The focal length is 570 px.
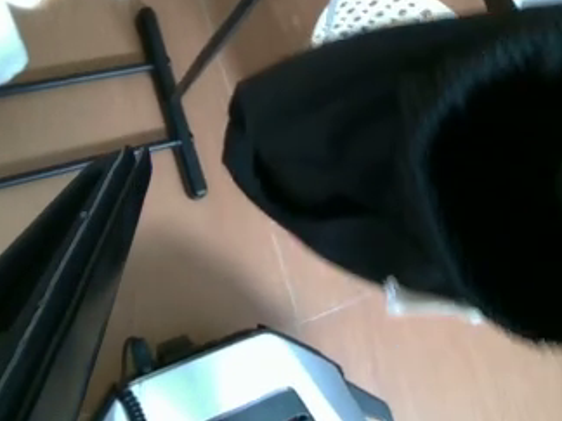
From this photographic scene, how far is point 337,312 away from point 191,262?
1.177 feet

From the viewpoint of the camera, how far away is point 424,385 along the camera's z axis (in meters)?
1.36

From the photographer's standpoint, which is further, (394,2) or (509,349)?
(509,349)

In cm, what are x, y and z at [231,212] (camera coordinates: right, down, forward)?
(-10.5, 0.2, 125.2)

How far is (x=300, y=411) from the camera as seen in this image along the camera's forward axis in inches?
38.98

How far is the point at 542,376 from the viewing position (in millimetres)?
1486

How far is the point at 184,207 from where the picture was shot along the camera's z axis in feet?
3.99

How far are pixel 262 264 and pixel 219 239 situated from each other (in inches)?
4.40

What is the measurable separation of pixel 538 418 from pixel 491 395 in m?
0.16

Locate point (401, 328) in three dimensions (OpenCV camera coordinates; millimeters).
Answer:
(294, 284, 1369)

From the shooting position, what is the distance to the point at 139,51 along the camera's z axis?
112.8 centimetres

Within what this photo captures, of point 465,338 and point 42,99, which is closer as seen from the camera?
point 42,99

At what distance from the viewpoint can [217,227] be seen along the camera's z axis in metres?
1.24

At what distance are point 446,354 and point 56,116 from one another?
3.420ft

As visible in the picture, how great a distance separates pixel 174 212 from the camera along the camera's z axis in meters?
1.21

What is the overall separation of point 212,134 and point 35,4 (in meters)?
0.42

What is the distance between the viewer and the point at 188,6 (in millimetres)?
1173

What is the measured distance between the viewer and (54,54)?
1.07m

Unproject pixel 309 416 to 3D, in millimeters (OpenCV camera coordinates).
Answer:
(52, 355, 988)

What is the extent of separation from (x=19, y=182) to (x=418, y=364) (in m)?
0.97
